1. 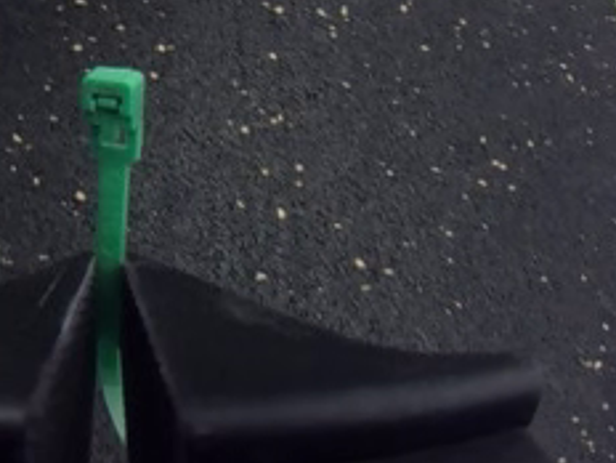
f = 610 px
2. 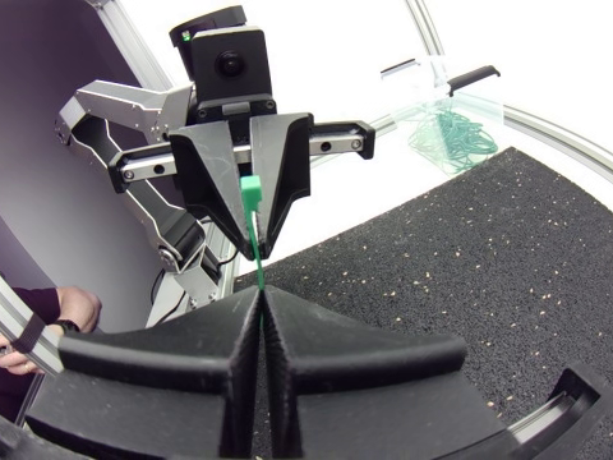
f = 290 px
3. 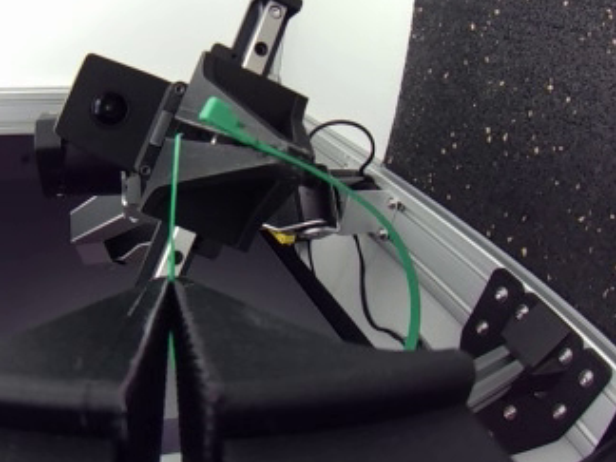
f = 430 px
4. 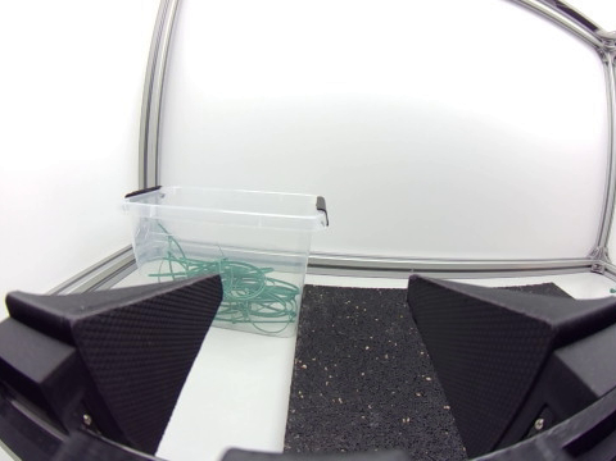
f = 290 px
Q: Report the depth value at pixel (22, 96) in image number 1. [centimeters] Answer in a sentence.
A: Relative to the camera, pixel (22, 96) in image number 1 sits at a depth of 35.3 cm.
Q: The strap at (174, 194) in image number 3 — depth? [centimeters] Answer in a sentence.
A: The distance from the camera to the strap at (174, 194) in image number 3 is 14.5 cm.
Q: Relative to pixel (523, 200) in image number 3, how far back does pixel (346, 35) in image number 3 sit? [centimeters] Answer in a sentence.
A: Depth-wise, pixel (346, 35) in image number 3 exceeds pixel (523, 200) in image number 3 by 22.0 cm.
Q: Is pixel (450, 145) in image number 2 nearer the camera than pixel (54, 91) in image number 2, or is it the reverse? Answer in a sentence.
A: Between pixel (450, 145) in image number 2 and pixel (54, 91) in image number 2, the one closer to the camera is pixel (450, 145) in image number 2.
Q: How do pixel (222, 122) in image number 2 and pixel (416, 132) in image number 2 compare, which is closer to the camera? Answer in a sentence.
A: Between pixel (416, 132) in image number 2 and pixel (222, 122) in image number 2, the nearer to the camera turns out to be pixel (222, 122) in image number 2.
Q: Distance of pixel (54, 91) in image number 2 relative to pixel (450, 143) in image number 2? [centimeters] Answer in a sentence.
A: The actual distance between pixel (450, 143) in image number 2 and pixel (54, 91) in image number 2 is close to 219.4 cm.
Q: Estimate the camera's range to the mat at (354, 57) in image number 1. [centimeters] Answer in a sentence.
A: The camera is separated from the mat at (354, 57) in image number 1 by 41.8 cm.
